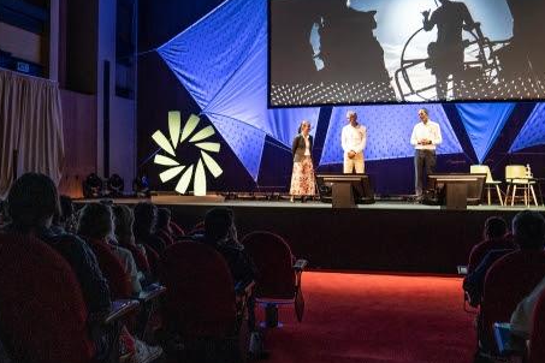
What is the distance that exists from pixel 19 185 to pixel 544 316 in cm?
173

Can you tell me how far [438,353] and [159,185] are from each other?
947 centimetres

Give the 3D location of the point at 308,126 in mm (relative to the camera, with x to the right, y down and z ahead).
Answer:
(555, -862, 10314)

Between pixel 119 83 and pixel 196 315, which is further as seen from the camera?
pixel 119 83

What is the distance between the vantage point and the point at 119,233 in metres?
3.67

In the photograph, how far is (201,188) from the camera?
12148 mm

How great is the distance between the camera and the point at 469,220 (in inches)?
281

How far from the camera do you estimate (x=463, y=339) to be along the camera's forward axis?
4.28 metres

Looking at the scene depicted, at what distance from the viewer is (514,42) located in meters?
9.48

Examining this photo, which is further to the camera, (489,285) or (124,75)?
(124,75)

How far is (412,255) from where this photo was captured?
729 cm

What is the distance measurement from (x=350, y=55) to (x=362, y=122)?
5.97 ft

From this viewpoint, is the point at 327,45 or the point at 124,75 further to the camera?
the point at 124,75

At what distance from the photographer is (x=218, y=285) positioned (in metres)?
3.31

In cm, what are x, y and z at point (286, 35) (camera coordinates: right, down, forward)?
(21, -227, 1017)

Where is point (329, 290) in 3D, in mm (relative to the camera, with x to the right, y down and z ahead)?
(514, 1005, 6080)

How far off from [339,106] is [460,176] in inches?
129

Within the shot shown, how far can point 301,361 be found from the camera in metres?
3.55

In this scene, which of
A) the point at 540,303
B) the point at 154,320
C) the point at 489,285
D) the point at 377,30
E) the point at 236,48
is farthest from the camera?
the point at 236,48

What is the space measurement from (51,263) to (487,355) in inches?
86.1

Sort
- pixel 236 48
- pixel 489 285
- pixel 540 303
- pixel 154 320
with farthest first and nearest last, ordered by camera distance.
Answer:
pixel 236 48 → pixel 154 320 → pixel 489 285 → pixel 540 303

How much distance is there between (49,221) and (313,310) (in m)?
3.10

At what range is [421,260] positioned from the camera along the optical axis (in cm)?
724
